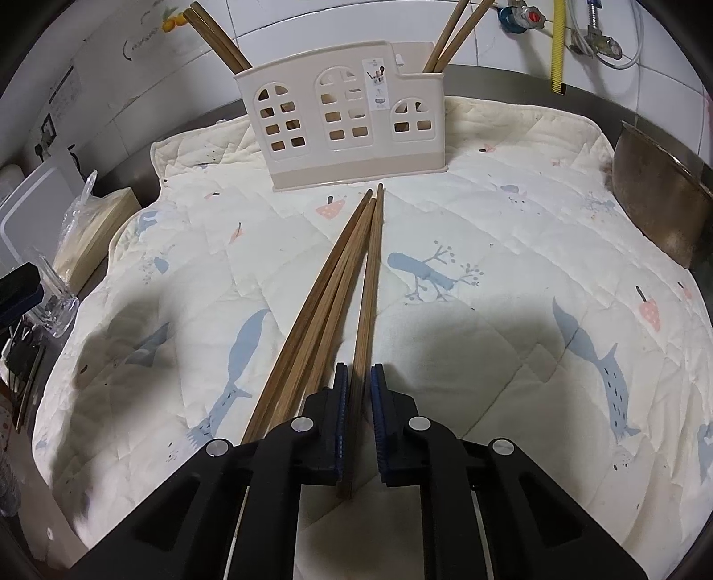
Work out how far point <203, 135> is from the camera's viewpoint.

About 0.312 m

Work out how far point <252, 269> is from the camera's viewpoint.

About 0.197 m

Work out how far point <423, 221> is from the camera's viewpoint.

About 0.198 m

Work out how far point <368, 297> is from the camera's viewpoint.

About 0.155 m

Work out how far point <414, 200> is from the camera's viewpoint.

About 0.220 m

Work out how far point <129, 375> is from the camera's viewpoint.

About 0.149 m

